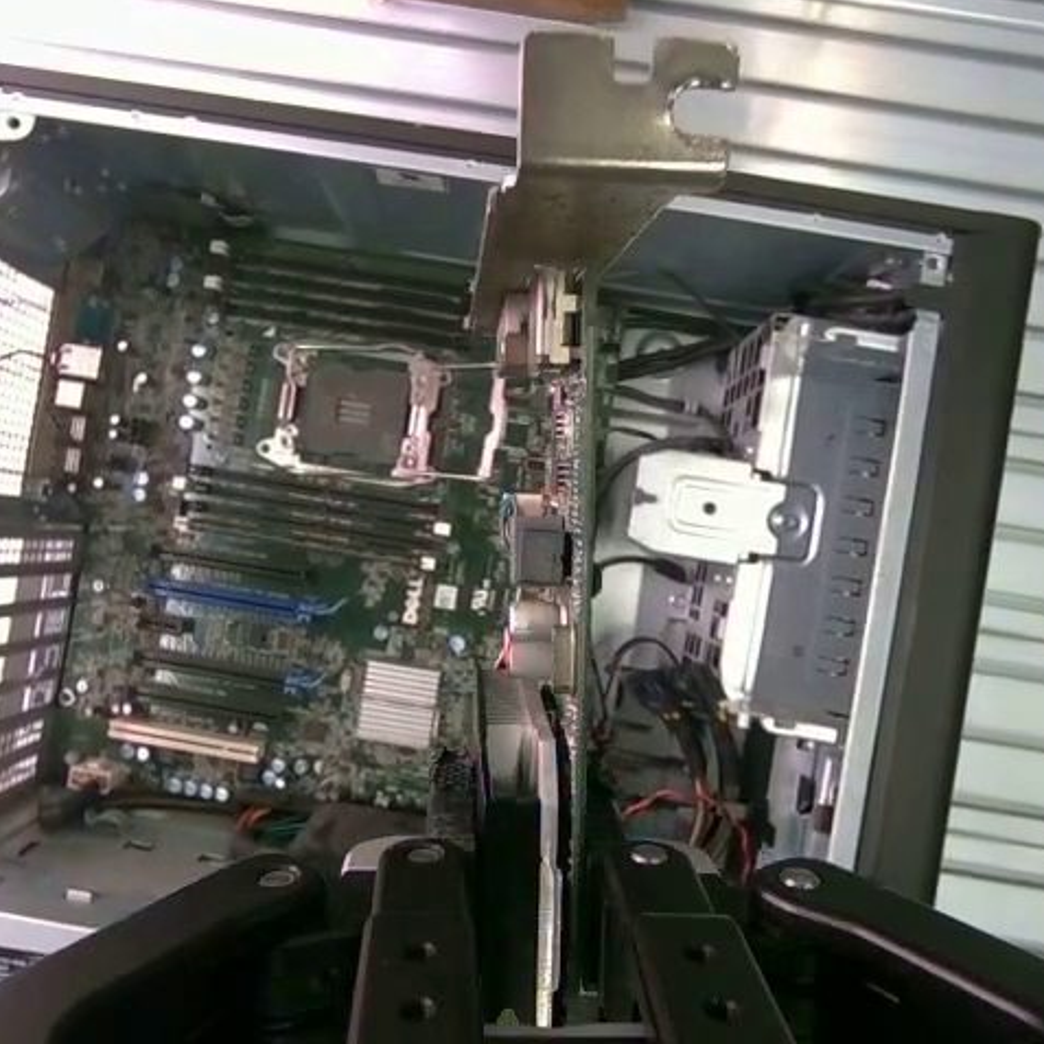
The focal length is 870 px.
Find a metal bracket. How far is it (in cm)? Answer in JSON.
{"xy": [703, 506], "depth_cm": 40.4}
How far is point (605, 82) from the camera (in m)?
0.100
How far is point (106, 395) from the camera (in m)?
0.491
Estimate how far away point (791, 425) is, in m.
0.406
